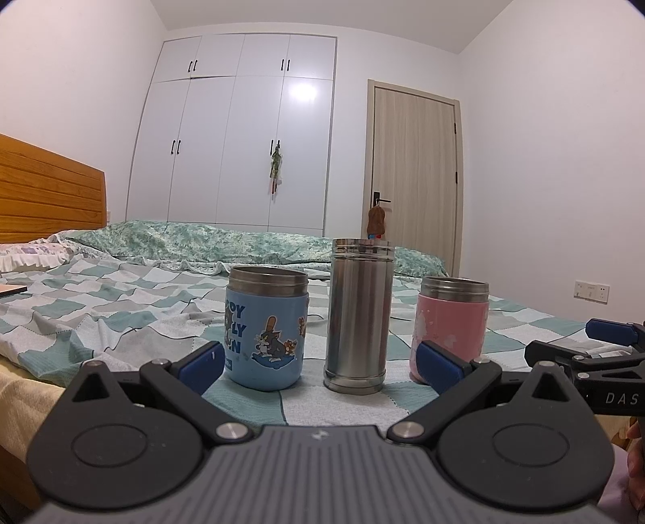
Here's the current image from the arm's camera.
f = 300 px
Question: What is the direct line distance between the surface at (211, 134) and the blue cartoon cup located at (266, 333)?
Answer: 2.45 meters

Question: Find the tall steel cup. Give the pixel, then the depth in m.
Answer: (359, 317), 0.27 meters

